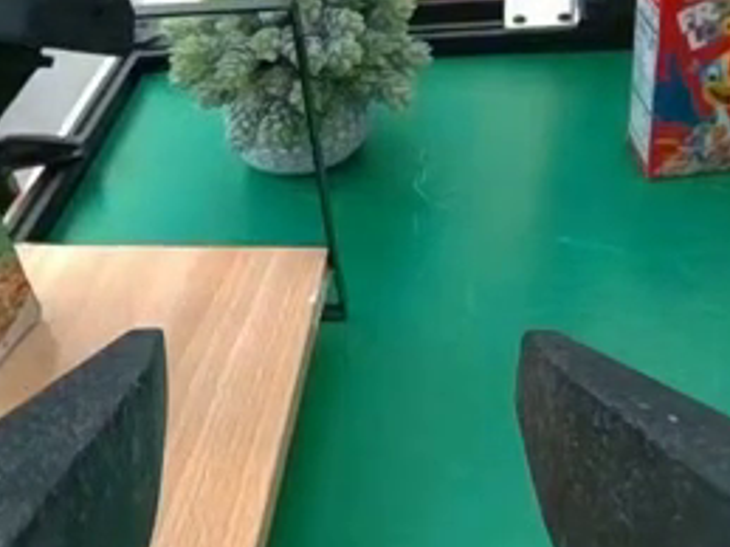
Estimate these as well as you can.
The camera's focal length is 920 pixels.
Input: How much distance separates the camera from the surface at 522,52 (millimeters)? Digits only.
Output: 650
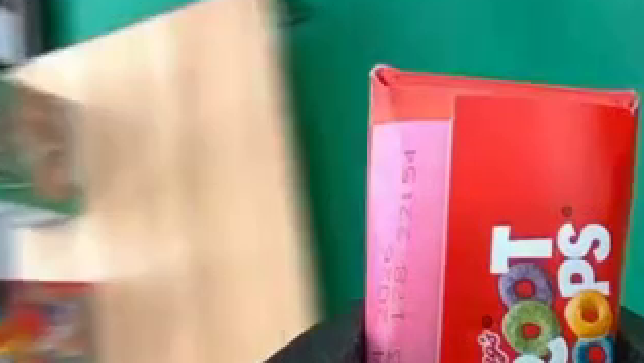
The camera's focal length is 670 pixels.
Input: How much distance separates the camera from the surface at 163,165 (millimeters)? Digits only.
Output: 408
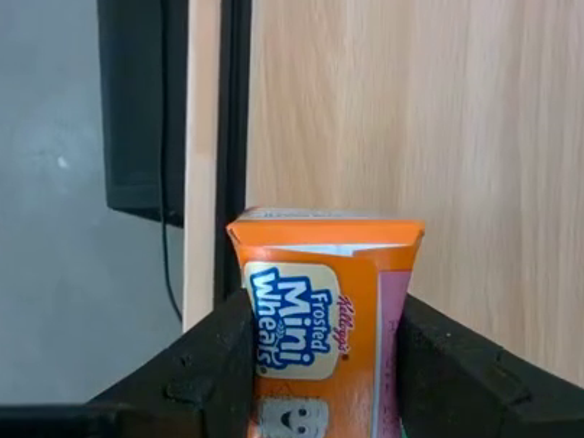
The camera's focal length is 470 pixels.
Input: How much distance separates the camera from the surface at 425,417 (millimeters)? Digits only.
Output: 81
